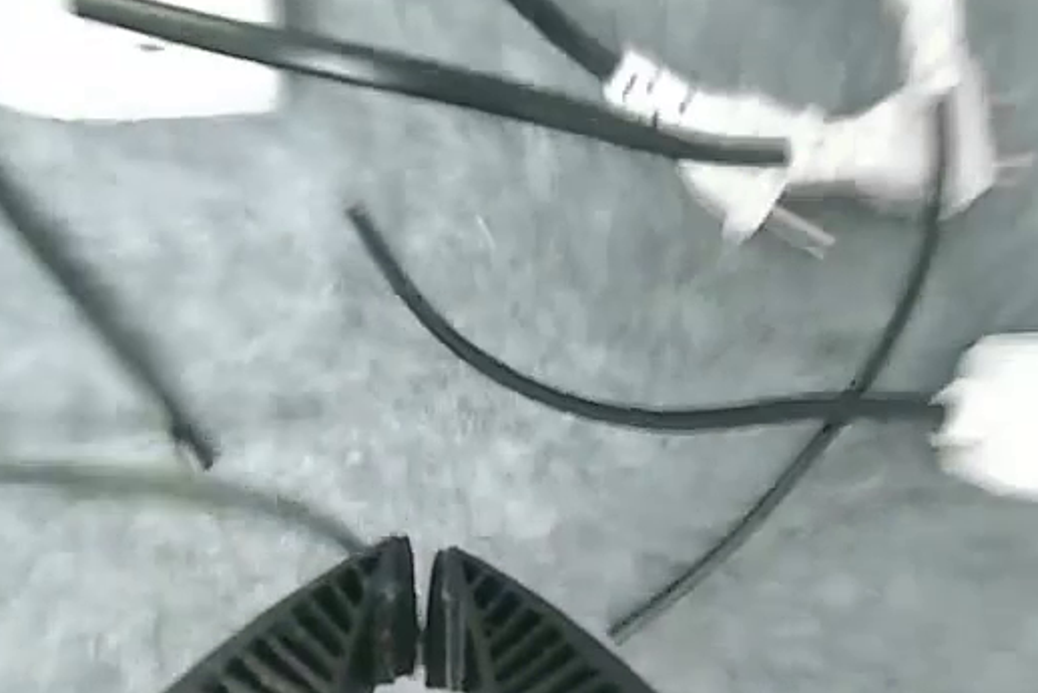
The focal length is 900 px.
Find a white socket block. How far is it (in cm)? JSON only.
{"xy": [1032, 416], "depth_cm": 17.0}
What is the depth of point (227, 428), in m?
0.196
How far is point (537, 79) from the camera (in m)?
0.178
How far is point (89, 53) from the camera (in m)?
0.161
